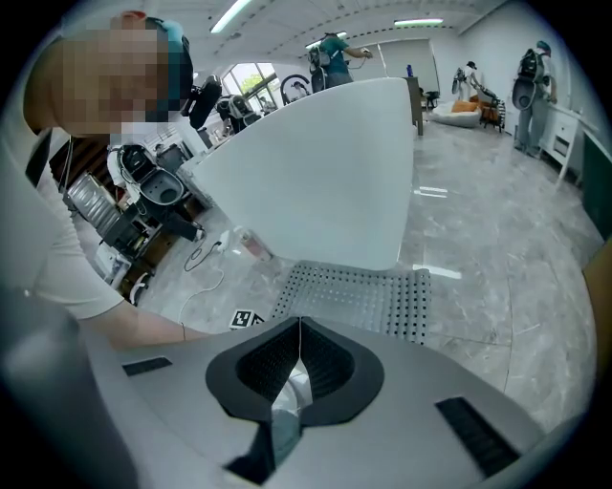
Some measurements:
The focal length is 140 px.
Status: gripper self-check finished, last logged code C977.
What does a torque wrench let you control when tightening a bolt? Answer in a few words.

How much turning force is applied

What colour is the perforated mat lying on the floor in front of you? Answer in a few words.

Grey

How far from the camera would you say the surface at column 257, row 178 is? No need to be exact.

376 mm.

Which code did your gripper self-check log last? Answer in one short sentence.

The last logged code was C977.

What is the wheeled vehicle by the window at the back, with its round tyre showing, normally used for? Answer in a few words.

Riding from place to place

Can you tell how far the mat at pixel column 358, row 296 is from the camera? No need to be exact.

470 mm.

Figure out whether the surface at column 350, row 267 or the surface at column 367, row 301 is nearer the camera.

The surface at column 367, row 301.

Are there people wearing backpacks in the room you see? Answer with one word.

Yes

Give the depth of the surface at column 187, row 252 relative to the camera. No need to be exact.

1350 mm.

